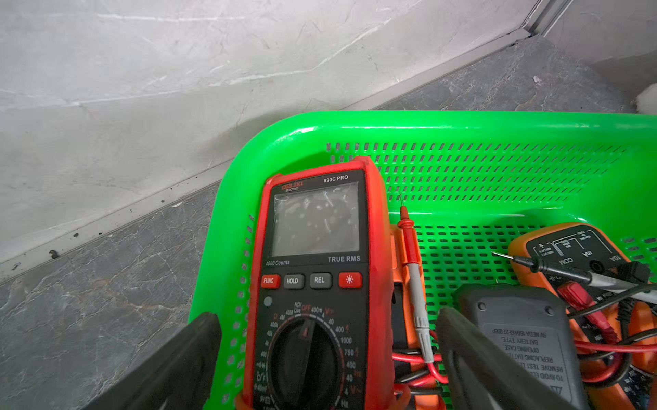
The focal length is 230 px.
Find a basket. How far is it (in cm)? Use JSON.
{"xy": [491, 175], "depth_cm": 19.7}
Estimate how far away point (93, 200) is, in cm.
22.7
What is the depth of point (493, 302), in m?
0.159
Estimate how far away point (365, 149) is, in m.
0.178
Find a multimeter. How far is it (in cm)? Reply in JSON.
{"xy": [320, 328], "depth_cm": 10.6}
